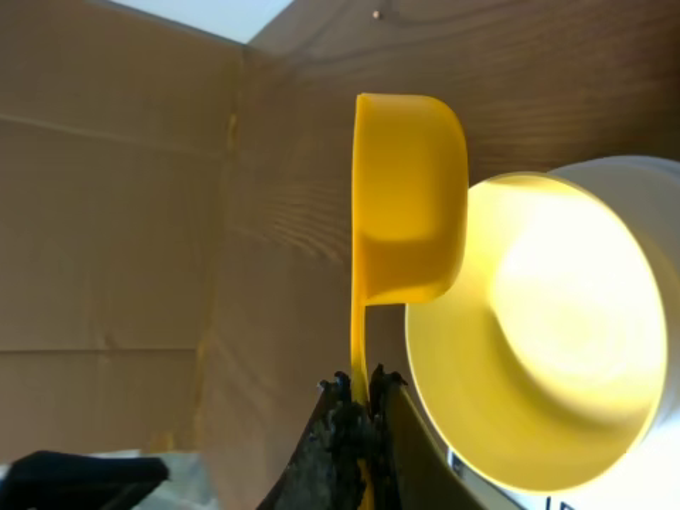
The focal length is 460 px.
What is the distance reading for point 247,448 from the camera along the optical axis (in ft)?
2.160

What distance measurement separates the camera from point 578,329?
191 mm

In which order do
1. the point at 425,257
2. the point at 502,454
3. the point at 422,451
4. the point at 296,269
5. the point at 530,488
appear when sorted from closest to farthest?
the point at 422,451
the point at 425,257
the point at 530,488
the point at 502,454
the point at 296,269

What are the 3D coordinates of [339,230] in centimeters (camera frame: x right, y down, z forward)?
(0.0, -2.6, 47.5)

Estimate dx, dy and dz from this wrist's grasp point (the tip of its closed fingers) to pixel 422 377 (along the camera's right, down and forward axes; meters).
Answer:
(0.037, 0.023, 0.121)

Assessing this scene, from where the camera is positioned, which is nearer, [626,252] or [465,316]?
[626,252]

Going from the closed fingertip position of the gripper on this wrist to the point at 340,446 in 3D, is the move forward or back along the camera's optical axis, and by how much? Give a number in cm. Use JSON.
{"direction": "back", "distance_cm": 2.2}

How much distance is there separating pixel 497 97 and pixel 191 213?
70.2 centimetres

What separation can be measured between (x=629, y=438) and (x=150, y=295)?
33.43 inches

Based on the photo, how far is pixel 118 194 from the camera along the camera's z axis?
2.699 feet

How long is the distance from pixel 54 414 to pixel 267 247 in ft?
1.755

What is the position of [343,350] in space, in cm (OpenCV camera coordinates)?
(0.4, 9.2, 44.4)

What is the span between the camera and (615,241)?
181 millimetres

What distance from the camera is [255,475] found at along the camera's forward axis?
62.1cm

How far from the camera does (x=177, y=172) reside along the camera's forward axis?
0.864 meters

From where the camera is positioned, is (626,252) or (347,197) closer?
(626,252)

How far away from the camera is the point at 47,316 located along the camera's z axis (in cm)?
80.2

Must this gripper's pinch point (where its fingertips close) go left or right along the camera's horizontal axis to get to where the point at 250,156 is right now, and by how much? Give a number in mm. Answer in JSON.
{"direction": "left", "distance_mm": 153}

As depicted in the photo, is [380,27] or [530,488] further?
[380,27]

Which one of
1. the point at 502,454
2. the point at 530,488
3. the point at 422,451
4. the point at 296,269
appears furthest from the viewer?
the point at 296,269

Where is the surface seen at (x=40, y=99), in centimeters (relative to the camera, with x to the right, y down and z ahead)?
(-48.9, -25.3, 75.3)

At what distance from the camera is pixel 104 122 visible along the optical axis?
2.615 ft

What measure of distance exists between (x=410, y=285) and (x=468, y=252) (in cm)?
12.4

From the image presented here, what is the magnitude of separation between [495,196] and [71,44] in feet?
2.725

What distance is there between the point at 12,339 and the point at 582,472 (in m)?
0.900

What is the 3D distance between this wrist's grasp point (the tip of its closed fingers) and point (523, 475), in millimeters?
111

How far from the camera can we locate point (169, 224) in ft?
2.855
